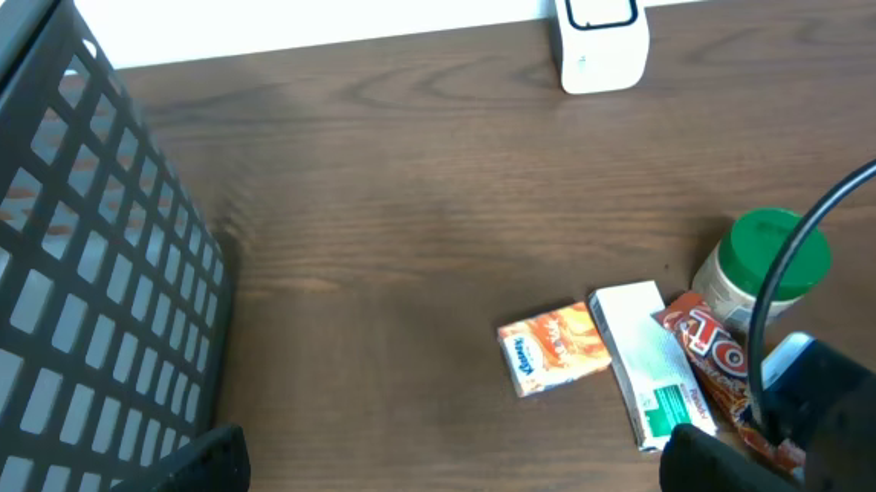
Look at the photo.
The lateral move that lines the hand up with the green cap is 21.2 cm right.
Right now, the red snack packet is 32.6 cm from the gripper tips.
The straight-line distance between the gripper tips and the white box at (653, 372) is 31.2 cm.
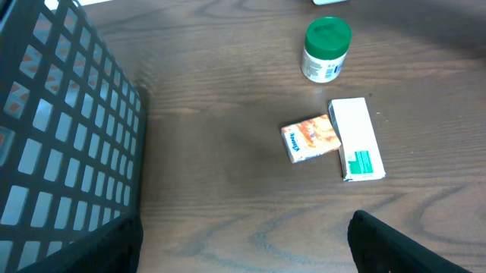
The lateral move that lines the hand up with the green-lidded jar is 12.6 cm right.
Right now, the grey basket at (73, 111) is 22.7 cm from the gripper tips.
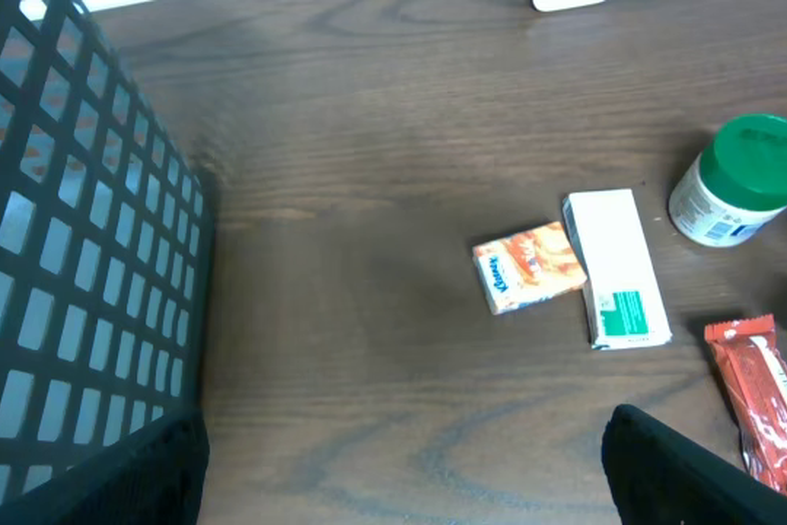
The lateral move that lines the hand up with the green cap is 23.9 cm right.
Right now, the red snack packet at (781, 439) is 33.6 cm from the gripper tips.
